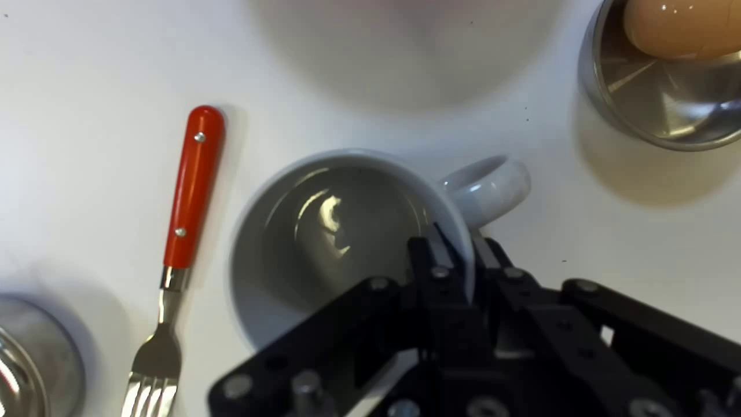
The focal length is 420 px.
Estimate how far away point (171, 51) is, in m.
0.222
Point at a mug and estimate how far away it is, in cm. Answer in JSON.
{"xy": [333, 218], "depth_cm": 20.7}
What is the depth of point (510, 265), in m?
0.141
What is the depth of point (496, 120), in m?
0.226
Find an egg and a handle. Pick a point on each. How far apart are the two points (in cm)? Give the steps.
Egg: pixel (678, 29), depth ≈ 18.6 cm
Handle: pixel (204, 129), depth ≈ 21.9 cm
Gap across the image ≈ 22.3 cm
Depth gap = 21.9 − 18.6 = 3.3 cm
Total distance = √(gap across the image² + depth gap²) = √(22.3² + 3.3²) = 22.5 cm
